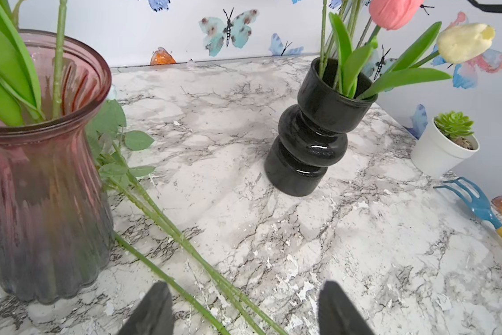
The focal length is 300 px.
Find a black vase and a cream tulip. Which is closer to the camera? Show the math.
Black vase: at (311, 143), depth ≈ 40.2 cm
Cream tulip: at (462, 41), depth ≈ 26.5 cm
Compare the depths: 26.5 < 40.2
Closer: cream tulip
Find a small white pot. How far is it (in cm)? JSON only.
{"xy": [436, 154], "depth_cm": 57.3}
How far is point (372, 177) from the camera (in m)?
0.55
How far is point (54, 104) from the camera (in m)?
0.22
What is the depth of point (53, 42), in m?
0.21
